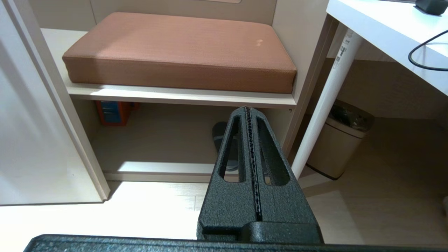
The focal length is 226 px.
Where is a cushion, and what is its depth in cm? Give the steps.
Location: (178, 49)
Edge pixels: (71, 46), (289, 57)
Span in pixels = √((289 - 71)² + (57 - 46)²) = 218 px
Real span ≈ 65.0 cm
Depth = focal length · real span / span in pixels = 226 · 65.0 / 218 = 67.4 cm
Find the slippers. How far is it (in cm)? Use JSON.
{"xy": [218, 132], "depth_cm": 101.7}
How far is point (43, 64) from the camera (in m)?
0.495
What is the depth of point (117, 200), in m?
0.837
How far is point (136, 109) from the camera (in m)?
1.131
